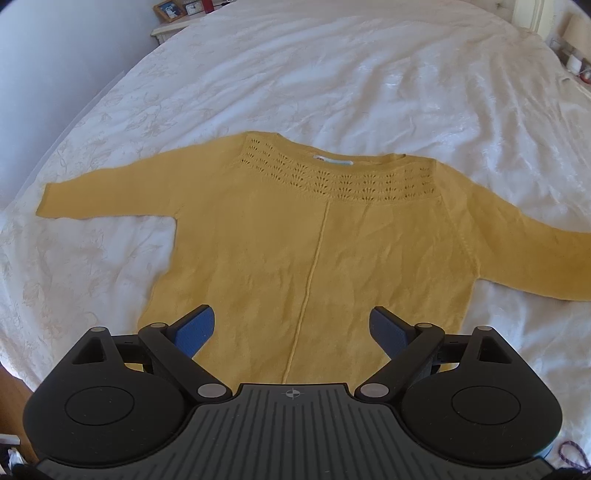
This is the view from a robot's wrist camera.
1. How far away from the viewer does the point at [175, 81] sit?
I'd estimate 0.546 m.
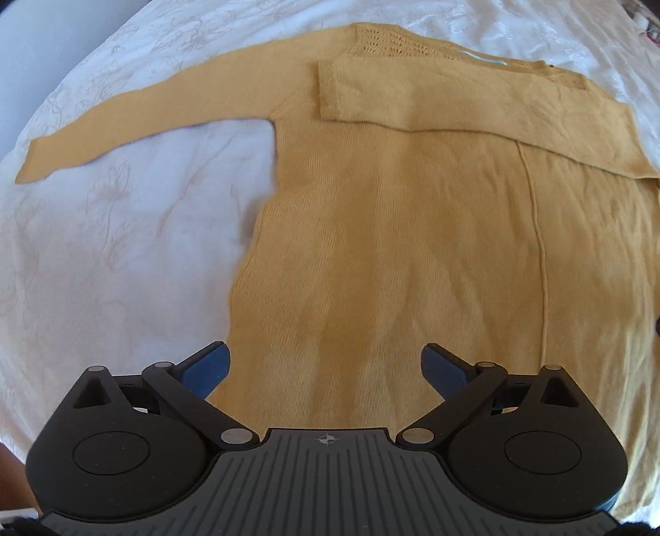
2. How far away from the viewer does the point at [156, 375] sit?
I'd estimate 0.082 m.
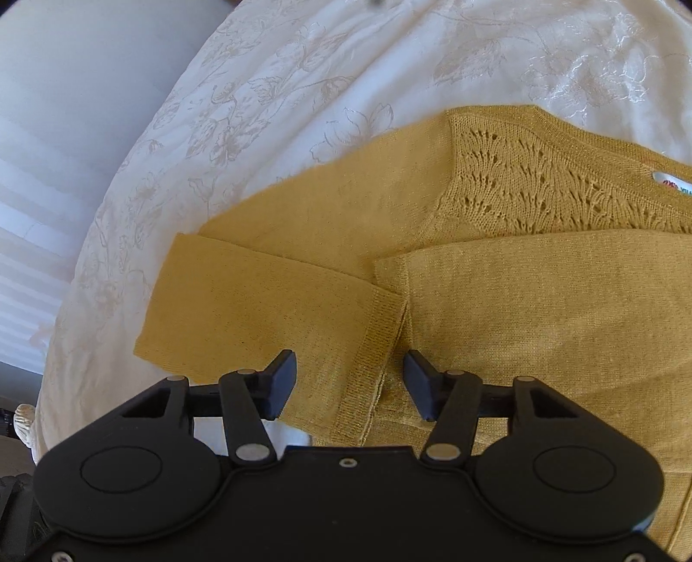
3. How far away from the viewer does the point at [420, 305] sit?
I'd estimate 0.146 m.
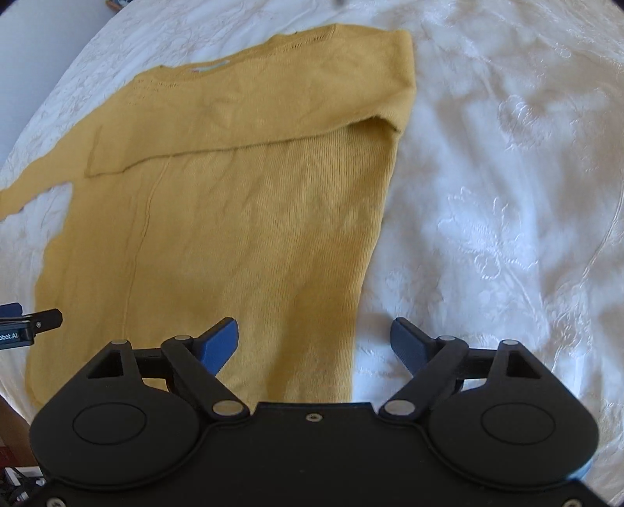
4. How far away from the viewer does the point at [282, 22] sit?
I'd estimate 0.269 m.
